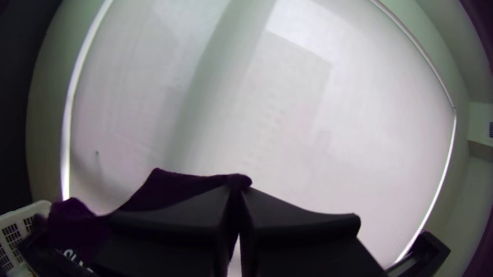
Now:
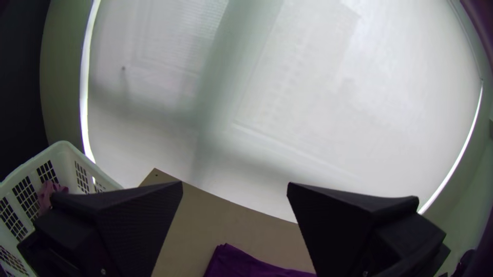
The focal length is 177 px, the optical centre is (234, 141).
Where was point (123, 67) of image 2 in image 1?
[97, 152]
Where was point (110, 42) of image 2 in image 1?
[86, 125]
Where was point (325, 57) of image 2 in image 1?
[271, 158]
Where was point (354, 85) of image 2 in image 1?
[301, 178]
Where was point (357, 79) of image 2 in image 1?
[304, 172]
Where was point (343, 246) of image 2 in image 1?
on the gripper
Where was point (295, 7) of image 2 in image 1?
[242, 111]
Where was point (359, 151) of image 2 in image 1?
hidden
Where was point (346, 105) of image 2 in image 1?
[294, 197]
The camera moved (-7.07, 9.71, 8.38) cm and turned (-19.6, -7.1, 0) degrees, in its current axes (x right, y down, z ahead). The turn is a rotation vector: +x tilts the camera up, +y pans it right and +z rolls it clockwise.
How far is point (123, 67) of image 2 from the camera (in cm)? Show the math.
In image 1: (97, 152)
Lens distortion: too large to triangulate
Depth by eye ≈ 44.0 cm
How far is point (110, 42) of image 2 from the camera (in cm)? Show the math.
In image 1: (86, 125)
Lens distortion: too large to triangulate
Depth by eye ≈ 40.0 cm
